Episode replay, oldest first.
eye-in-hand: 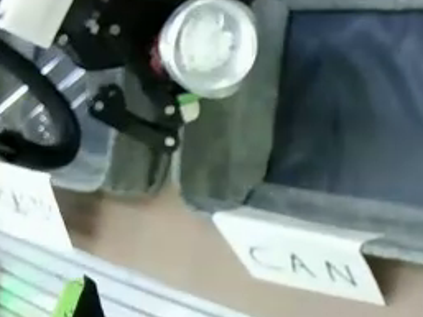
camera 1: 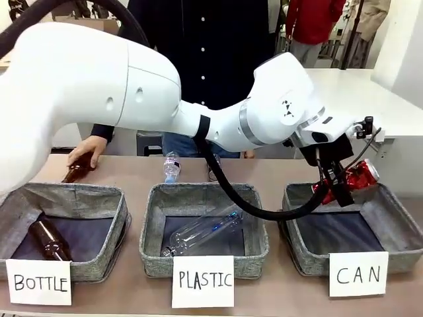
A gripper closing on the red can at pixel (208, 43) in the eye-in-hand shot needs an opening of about 4.9 centimetres.
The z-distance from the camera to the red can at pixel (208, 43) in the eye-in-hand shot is 29.6 centimetres.
